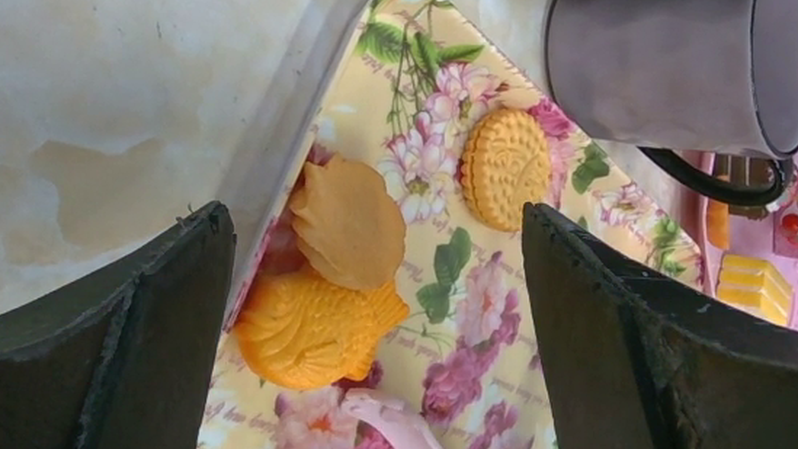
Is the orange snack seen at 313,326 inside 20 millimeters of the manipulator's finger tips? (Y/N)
N
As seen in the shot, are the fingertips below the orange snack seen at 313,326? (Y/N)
N
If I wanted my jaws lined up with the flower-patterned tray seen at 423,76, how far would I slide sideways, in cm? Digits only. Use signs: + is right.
1.7
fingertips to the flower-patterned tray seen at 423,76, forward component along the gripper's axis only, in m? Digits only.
0.082
